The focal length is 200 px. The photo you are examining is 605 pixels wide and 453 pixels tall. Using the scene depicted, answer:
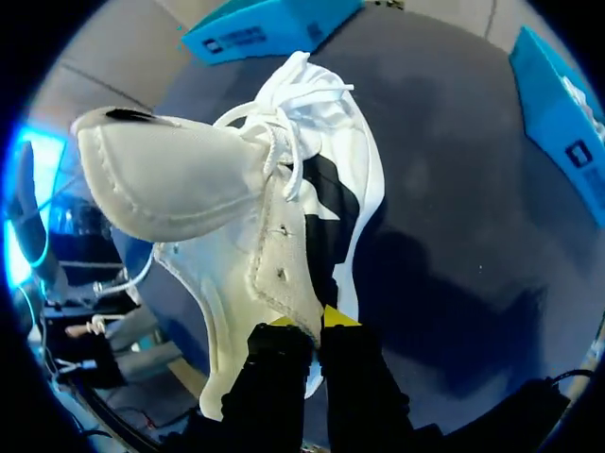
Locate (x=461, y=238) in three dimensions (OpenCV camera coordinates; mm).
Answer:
(168, 7, 185)

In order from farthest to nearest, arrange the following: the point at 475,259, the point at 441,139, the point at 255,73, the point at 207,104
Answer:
the point at 207,104, the point at 255,73, the point at 441,139, the point at 475,259

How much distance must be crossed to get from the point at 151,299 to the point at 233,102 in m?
0.470

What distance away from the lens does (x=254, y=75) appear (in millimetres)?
294

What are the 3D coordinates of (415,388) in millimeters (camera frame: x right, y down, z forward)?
(132, 207, 178)

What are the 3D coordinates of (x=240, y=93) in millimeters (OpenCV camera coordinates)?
(-146, -269, 297)

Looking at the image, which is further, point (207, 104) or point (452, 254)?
point (207, 104)

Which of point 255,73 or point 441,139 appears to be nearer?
point 441,139

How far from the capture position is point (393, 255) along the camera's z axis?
207 mm

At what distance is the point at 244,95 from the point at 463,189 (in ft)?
1.276

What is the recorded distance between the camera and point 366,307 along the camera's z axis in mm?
210

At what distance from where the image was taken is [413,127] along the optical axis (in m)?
0.209

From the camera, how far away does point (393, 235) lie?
0.686 feet

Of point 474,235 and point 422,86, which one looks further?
point 422,86

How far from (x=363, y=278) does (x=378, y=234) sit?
0.052 metres

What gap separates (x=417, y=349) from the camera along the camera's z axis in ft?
0.613

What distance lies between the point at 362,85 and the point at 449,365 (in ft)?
1.346

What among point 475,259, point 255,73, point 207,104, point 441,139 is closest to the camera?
point 475,259

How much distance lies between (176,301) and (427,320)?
0.416 m

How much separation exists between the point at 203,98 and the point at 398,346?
596 mm

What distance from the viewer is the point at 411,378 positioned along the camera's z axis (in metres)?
0.182

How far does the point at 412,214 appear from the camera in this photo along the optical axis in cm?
20.5

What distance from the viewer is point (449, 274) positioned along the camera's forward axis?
0.611 feet
